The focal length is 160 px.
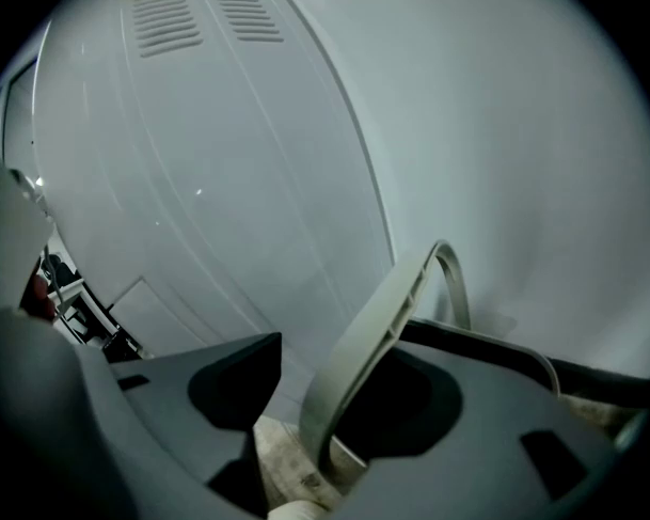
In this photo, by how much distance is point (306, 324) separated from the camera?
16.3 centimetres

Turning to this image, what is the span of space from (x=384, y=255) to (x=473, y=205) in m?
0.129

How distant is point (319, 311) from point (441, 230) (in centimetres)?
16.7

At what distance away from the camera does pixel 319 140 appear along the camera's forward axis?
12.5cm

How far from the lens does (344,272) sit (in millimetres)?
178

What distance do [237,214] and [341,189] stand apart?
9.9cm

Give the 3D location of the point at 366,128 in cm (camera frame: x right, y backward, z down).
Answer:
(4.5, -14.4, -14.4)

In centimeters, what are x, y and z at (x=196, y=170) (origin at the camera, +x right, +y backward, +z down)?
(-7.9, -7.6, -5.5)

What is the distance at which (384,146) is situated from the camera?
5.75 inches

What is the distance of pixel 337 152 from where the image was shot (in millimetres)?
140

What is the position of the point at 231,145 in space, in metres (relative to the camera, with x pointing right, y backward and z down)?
(-0.062, -0.085, -0.076)

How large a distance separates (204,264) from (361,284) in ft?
0.565

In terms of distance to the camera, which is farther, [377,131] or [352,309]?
[352,309]

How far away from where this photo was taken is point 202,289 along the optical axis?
0.312 ft

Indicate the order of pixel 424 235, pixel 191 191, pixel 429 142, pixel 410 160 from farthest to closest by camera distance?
pixel 424 235 > pixel 410 160 > pixel 429 142 > pixel 191 191

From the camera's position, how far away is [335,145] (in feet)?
0.448

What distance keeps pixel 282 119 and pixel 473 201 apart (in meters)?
0.185

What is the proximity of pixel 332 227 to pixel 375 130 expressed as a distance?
0.117 m

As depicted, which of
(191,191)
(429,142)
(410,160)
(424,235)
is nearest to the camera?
(191,191)

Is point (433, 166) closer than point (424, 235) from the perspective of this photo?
Yes

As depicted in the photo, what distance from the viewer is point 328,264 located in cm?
16.1

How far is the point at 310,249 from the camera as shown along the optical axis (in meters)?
0.144

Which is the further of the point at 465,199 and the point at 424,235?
the point at 424,235
